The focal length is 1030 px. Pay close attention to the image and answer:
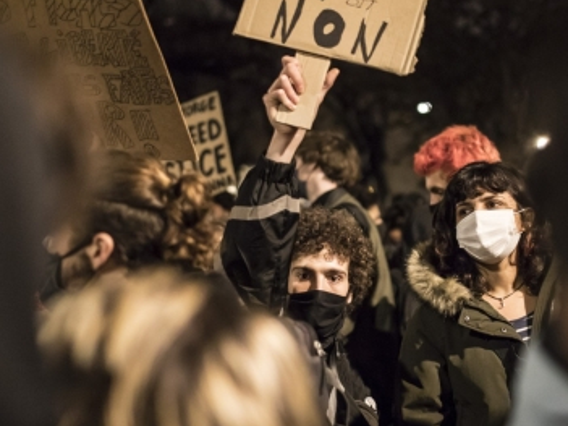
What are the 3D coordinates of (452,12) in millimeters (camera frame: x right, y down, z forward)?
(2003, -2388, 12187)

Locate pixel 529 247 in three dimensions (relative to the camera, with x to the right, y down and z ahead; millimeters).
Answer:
(859, 119, 3560)

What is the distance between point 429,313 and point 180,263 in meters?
0.96

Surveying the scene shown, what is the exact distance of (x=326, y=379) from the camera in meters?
3.10

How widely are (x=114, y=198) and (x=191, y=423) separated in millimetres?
1964

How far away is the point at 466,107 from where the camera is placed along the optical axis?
1310 cm

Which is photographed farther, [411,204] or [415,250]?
[411,204]

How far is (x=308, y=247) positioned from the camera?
373 centimetres

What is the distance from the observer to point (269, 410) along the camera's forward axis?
115 centimetres

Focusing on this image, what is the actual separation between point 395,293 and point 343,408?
2330 mm

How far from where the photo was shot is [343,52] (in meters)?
3.35

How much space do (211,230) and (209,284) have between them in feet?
6.74

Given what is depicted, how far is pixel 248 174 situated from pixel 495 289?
1.15 meters

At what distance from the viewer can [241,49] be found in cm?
1430

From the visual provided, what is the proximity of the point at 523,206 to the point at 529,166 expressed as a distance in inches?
92.5

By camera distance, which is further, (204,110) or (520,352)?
(204,110)

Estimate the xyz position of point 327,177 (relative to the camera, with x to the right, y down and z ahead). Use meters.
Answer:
(0.23, -0.18, 5.29)

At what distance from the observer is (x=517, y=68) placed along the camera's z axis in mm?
12266

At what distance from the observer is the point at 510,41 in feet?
40.3

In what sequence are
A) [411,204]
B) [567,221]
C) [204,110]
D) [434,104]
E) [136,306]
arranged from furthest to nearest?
[434,104], [411,204], [204,110], [136,306], [567,221]

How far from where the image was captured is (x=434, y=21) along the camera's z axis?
1233 centimetres

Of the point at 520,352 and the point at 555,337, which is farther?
the point at 520,352

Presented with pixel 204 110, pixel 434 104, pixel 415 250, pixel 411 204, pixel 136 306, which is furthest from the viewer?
pixel 434 104
